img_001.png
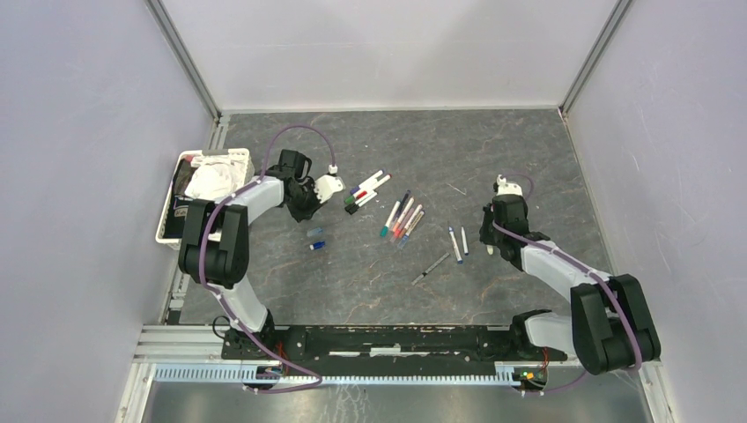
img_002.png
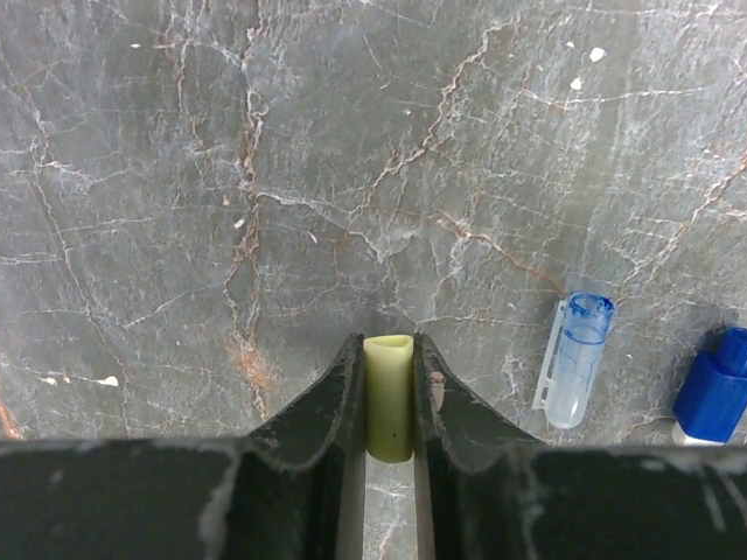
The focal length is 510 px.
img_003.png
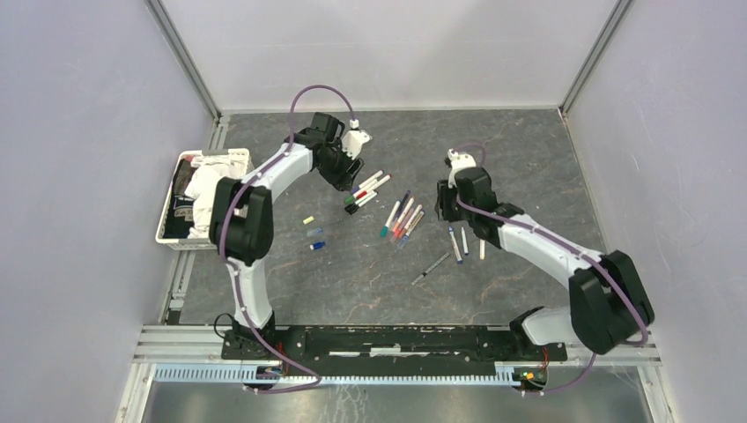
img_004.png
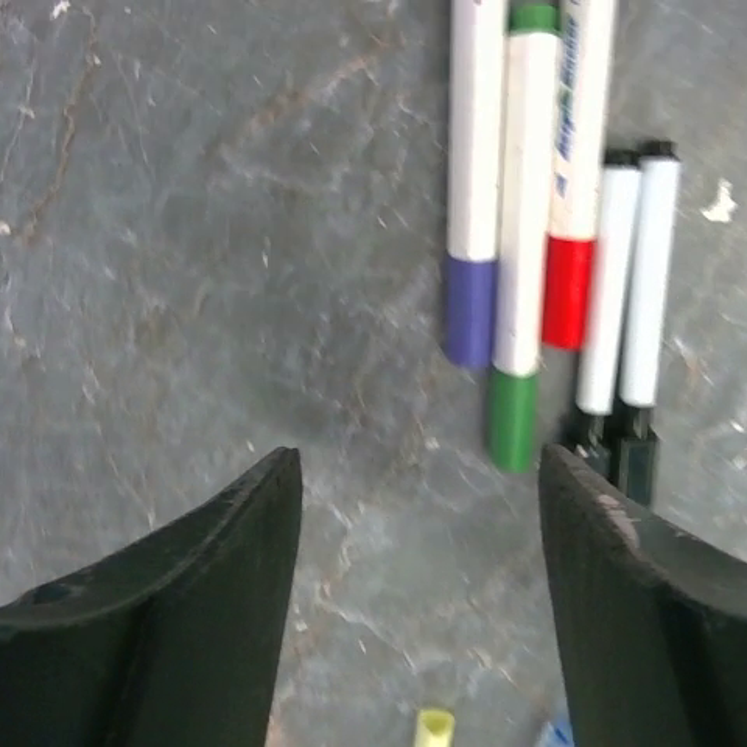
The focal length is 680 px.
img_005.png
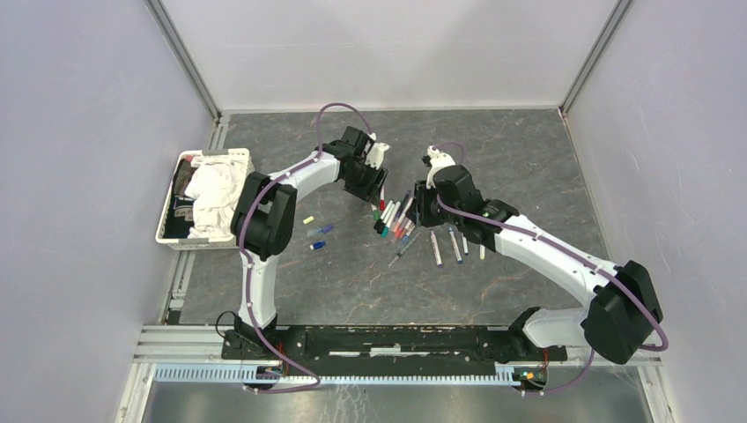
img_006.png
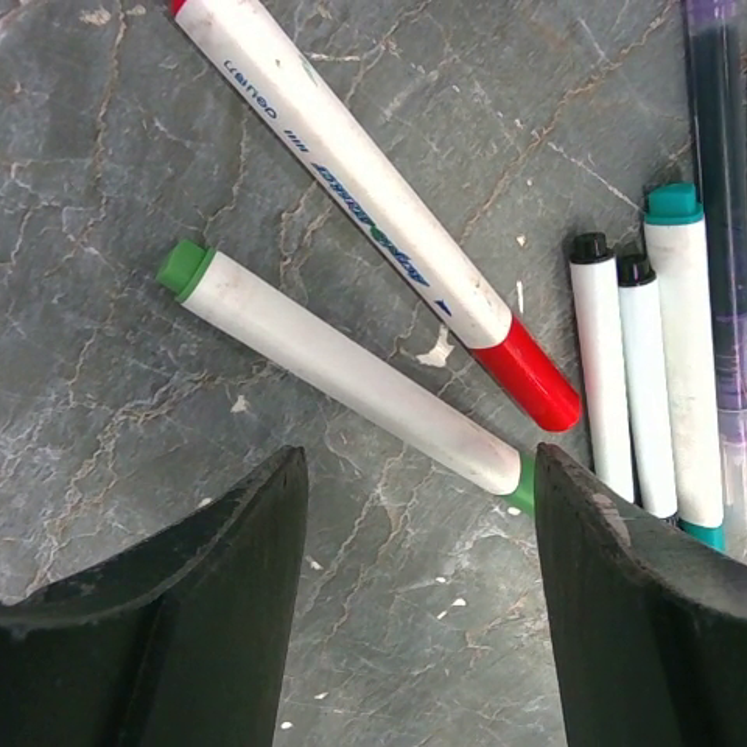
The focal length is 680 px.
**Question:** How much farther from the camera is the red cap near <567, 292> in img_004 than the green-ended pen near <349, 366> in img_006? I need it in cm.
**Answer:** 3.7

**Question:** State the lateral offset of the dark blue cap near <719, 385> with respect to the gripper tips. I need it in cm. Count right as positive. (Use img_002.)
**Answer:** 9.0

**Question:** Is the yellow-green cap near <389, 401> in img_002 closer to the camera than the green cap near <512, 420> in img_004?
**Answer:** yes

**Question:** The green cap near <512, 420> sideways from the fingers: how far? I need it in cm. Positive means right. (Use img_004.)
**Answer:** 2.6

